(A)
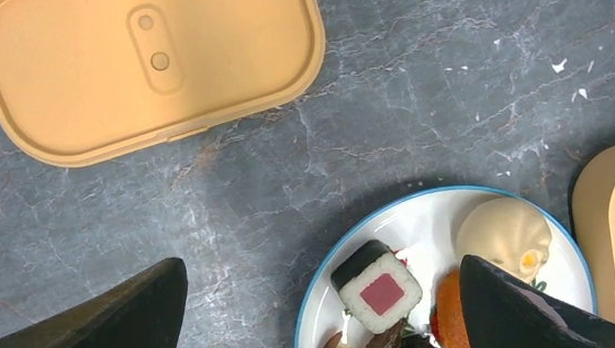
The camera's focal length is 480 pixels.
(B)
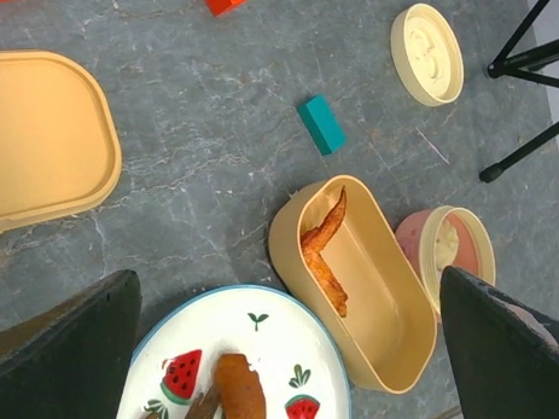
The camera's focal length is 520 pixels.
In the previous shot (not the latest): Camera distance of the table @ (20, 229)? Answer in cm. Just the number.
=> 28.2
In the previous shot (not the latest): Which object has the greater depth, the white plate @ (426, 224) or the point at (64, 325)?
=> white plate @ (426, 224)
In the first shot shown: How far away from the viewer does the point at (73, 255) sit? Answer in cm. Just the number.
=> 28.7
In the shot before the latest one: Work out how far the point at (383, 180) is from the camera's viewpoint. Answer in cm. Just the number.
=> 30.2
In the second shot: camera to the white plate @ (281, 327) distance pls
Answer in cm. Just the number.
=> 40.2
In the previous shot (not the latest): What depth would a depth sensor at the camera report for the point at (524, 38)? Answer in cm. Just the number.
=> 30.1
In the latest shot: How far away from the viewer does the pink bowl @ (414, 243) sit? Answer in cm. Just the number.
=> 48.5
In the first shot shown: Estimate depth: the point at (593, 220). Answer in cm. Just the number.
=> 29.0
